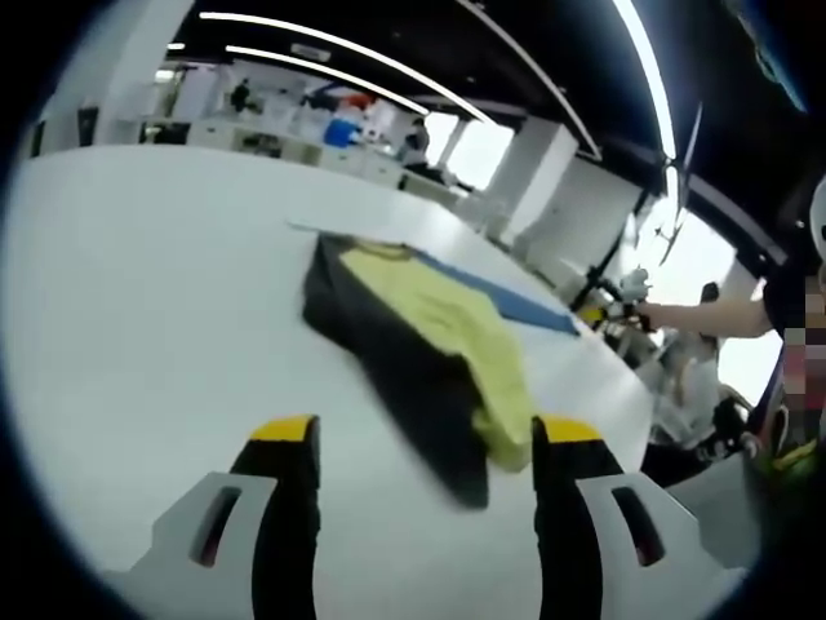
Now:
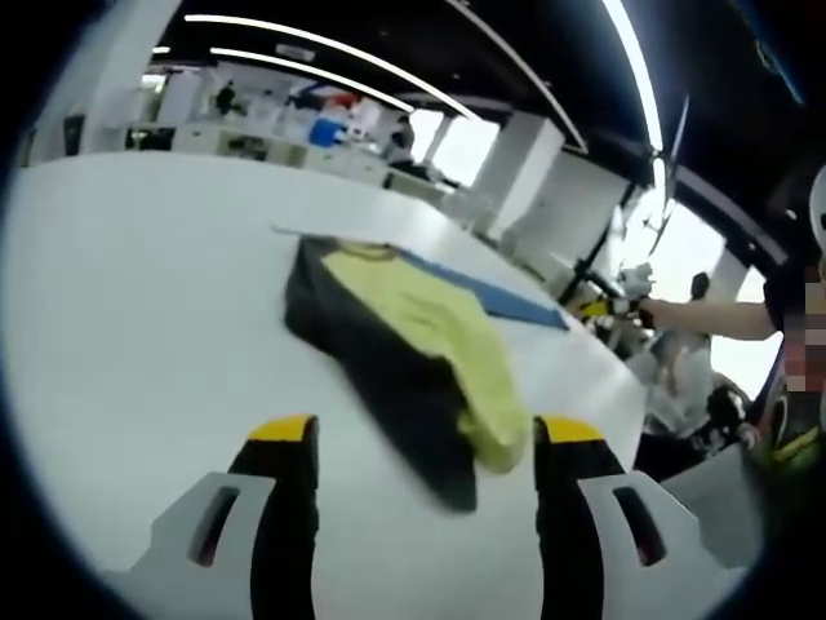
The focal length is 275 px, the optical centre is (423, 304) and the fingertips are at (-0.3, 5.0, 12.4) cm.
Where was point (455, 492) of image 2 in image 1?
[468, 490]
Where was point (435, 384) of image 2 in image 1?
[452, 382]
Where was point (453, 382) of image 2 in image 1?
[469, 381]
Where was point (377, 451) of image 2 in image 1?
[393, 448]
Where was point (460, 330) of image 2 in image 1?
[475, 330]
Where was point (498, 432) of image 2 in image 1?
[512, 431]
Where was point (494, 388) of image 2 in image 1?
[509, 388]
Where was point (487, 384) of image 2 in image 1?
[502, 384]
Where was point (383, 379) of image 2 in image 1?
[402, 376]
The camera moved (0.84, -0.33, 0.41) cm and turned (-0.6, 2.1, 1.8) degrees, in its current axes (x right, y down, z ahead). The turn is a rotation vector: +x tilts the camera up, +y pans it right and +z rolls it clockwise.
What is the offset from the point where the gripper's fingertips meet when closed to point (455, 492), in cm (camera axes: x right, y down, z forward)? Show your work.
Same point in image 1: (468, 490)
Lens distortion: too large to triangulate
Depth by eye: about 17.1 cm
Right of the camera: about 2.4 cm
Down from the camera: about 14.2 cm
Offset = (right, down, depth) - fingertips = (2.4, 14.2, 17.1) - (-0.3, 5.0, 12.4) = (2.7, 9.2, 4.7) cm
Would the fingertips close on that exact spot? no
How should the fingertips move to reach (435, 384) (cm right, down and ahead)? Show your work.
Same point in image 1: (452, 382)
Lens distortion: small
Without the rotation = (452, 382) rotated by (0.6, -2.1, -1.8) degrees = (444, 378)
Parallax in x = 444 - 435 = 9 px, too small to triangulate
Depth by eye: about 22.3 cm
Right of the camera: about 1.0 cm
Down from the camera: about 6.7 cm
Offset = (right, down, depth) - fingertips = (1.0, 6.7, 22.3) - (-0.3, 5.0, 12.4) = (1.3, 1.7, 9.9) cm
Would the fingertips close on that exact spot? no
